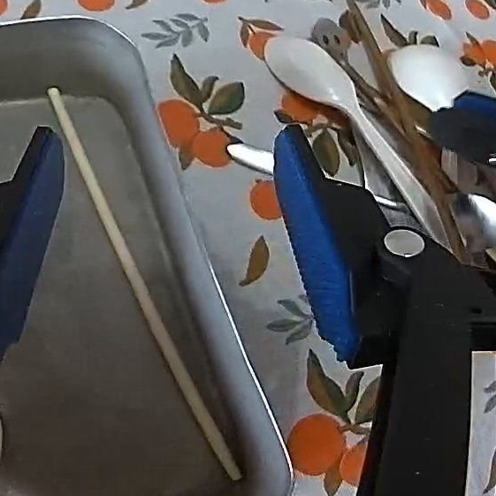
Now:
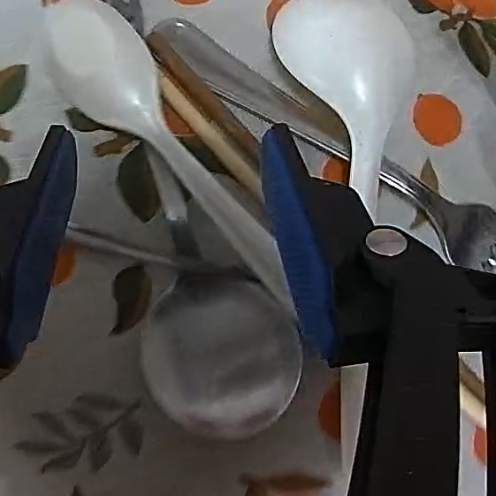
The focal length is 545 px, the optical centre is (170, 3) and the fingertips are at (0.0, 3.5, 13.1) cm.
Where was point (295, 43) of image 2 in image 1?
[406, 74]
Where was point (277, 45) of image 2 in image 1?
[395, 76]
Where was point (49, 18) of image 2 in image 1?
[259, 53]
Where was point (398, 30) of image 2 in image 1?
[459, 71]
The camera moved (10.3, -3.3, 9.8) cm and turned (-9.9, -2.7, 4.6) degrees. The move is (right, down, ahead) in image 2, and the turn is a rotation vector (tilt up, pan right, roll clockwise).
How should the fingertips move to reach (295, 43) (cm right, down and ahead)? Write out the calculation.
Match in image 1: (406, 74)
Lens distortion: too large to triangulate
Estimated depth ~ 17.9 cm
Right of the camera = (x - centre x) * depth / focal length = (295 - 170) * 17.9 / 545 = 4.1 cm
Down from the camera = (y - centre y) * depth / focal length = (43 - 3) * 17.9 / 545 = 1.3 cm
From the fingertips = (right, down, depth) - fingertips = (4.1, 1.3, 17.9) - (0.0, 3.5, 13.1) = (4.1, -2.2, 4.8) cm
Between the fingers? no
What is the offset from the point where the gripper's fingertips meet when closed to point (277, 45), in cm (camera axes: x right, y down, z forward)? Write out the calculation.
Match in image 1: (395, 76)
Lens distortion: too large to triangulate
Estimated depth ~ 18.2 cm
Right of the camera = (x - centre x) * depth / focal length = (277 - 170) * 18.2 / 545 = 3.6 cm
Down from the camera = (y - centre y) * depth / focal length = (45 - 3) * 18.2 / 545 = 1.4 cm
From the fingertips = (right, down, depth) - fingertips = (3.6, 1.4, 18.2) - (0.0, 3.5, 13.1) = (3.6, -2.1, 5.1) cm
Between the fingers? no
